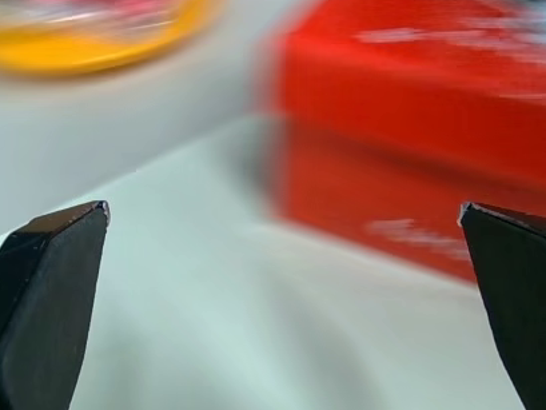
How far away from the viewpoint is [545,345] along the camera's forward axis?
8.0cm

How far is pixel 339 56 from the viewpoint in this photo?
6.41 inches

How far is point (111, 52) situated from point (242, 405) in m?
0.230

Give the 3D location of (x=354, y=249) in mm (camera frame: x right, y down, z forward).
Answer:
(31, 17, 204)

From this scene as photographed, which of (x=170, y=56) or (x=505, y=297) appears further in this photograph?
(x=170, y=56)

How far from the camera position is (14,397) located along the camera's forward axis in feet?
0.198

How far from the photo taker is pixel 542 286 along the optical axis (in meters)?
0.080

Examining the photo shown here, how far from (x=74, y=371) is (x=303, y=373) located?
9.7 centimetres

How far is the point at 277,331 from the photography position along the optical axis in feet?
0.579

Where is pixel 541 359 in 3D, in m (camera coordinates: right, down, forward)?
(0.040, 0.023, 0.080)

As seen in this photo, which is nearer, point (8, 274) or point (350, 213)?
point (8, 274)

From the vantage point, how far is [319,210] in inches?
8.08

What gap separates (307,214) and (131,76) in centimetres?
16.2

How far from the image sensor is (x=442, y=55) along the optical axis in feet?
0.548

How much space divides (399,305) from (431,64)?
80 millimetres

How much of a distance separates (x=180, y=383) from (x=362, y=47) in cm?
11.9

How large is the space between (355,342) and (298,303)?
0.024 metres

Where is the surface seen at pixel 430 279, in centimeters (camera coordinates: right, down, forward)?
(5.5, 2.6, 18.9)

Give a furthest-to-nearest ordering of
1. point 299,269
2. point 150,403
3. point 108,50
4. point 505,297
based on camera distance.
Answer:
1. point 108,50
2. point 299,269
3. point 150,403
4. point 505,297

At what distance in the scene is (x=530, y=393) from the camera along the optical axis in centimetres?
8.3

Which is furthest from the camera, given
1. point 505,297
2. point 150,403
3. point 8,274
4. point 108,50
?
point 108,50

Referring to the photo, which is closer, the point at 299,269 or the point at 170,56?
the point at 299,269

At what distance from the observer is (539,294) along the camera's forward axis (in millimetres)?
81
